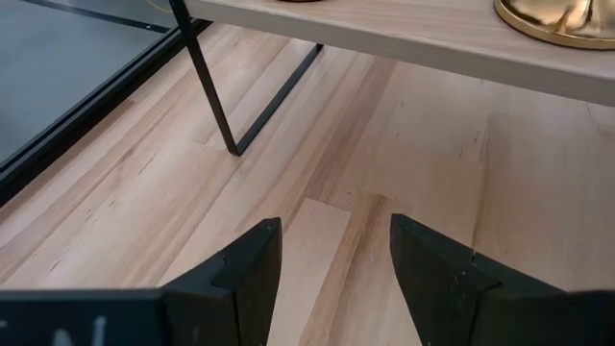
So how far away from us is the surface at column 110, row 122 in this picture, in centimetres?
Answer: about 33.5 centimetres
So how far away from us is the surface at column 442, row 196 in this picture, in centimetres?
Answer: about 26.0 centimetres
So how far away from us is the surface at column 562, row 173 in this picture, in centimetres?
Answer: about 26.7 centimetres
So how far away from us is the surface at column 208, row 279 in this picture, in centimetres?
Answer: about 6.2 centimetres
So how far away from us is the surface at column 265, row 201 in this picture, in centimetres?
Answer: about 26.6 centimetres
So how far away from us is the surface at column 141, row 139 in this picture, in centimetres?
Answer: about 31.7 centimetres
